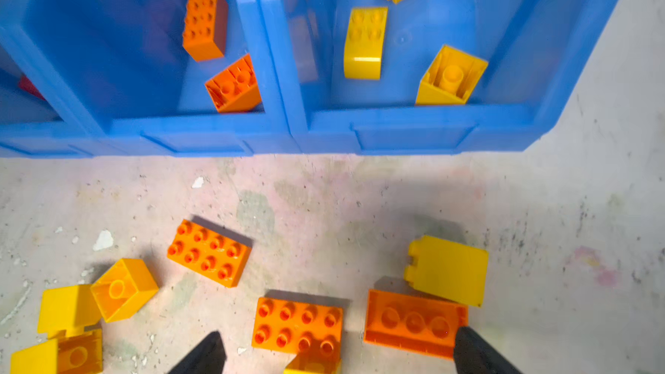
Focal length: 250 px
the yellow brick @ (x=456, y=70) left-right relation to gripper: right
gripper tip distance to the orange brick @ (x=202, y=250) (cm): 16
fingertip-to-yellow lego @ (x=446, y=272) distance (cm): 9
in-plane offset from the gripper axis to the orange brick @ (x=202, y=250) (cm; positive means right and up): (-11, -4)
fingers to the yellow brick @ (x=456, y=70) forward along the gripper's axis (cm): 13
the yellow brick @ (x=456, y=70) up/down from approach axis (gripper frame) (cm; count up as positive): 8
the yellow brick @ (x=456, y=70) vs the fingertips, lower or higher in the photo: higher
